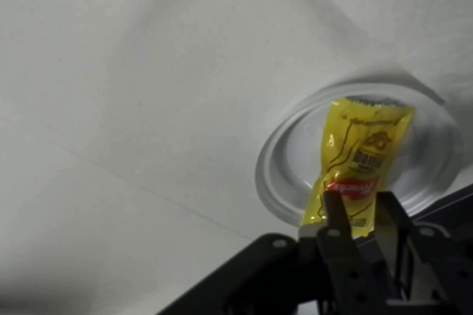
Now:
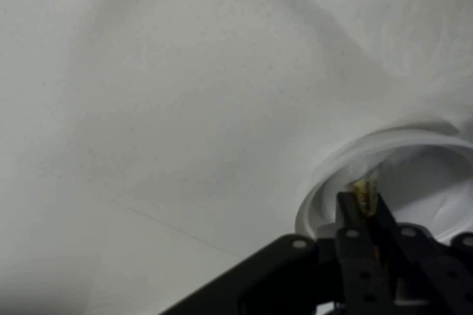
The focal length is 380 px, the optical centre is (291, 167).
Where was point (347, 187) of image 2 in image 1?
moved
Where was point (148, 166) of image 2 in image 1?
[154, 138]
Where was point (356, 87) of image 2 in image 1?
[345, 56]
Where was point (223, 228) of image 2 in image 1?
[225, 203]
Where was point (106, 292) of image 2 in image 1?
[113, 273]
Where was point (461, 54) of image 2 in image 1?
[440, 22]
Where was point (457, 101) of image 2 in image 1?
[440, 69]
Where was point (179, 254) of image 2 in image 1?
[183, 232]
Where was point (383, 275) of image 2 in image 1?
on the gripper
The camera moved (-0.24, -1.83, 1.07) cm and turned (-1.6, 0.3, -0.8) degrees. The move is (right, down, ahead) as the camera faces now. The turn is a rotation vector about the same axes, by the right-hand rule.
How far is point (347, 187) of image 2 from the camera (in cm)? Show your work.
Same point in image 1: it moved, so can't triangulate
Estimated depth ≈ 17.2 cm
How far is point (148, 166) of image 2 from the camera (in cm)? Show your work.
Same point in image 1: (154, 138)
Lens distortion: small
Corrected for the turn = (154, 138) rotated by (1.6, -0.3, 0.8) degrees = (152, 125)
Parallax in y = 125 - 166 = -41 px
Pixels from centre = 125 - 167 = -42 px
Depth = (focal length * move down - pixels from centre * move ahead) / parallax = (380 * (-1.83) - (-42) * 1.07) / (-41) = (-695.4 - (-44.94)) / (-41) = -650.46 / (-41) = 15.9 cm
